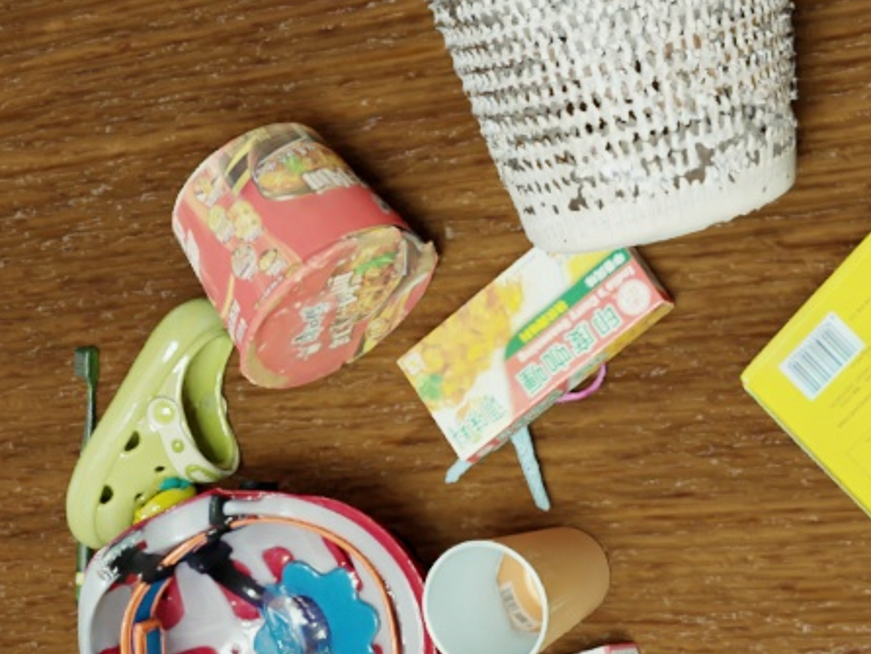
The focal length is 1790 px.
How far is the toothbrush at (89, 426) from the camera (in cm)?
125.3
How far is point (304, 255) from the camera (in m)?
1.033
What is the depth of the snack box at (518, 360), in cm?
106.8
